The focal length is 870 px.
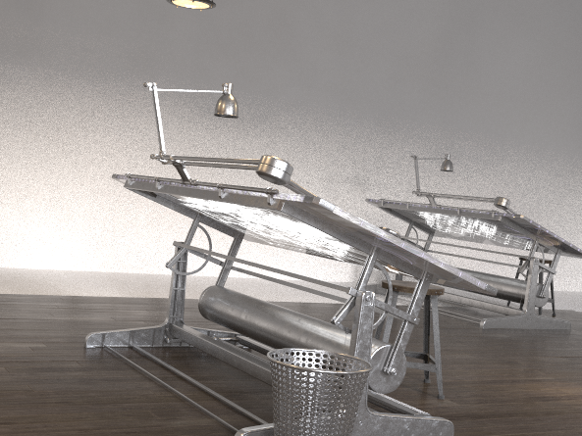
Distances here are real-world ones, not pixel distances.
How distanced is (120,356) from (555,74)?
311 inches

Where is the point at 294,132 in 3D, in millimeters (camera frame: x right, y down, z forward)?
(38, -867, 8856)

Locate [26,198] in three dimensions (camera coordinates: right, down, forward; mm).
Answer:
(-2317, -172, 7525)

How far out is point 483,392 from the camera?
14.6ft

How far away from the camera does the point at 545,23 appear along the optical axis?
1049cm

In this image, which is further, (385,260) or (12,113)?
(12,113)

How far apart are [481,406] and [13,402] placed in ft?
7.01

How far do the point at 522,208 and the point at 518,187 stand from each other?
26 cm

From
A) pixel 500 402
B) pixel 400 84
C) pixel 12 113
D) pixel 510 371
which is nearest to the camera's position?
pixel 500 402

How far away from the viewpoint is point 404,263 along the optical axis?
11.1ft

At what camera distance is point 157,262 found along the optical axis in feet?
26.9

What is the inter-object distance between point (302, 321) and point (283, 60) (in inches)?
207

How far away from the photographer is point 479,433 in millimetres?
3610

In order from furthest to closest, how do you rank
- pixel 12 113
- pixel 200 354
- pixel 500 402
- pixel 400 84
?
1. pixel 400 84
2. pixel 12 113
3. pixel 200 354
4. pixel 500 402

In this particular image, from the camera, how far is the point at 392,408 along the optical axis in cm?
361

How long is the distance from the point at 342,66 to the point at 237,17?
1.30 metres

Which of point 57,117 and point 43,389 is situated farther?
point 57,117

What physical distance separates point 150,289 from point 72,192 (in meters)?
1.33

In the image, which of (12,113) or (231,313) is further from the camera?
(12,113)

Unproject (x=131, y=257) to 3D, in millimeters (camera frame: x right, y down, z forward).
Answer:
(-1495, 367, 8065)

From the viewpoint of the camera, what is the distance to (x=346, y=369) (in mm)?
3012

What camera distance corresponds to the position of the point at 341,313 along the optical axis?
3.24 m

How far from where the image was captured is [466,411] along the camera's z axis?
397 cm
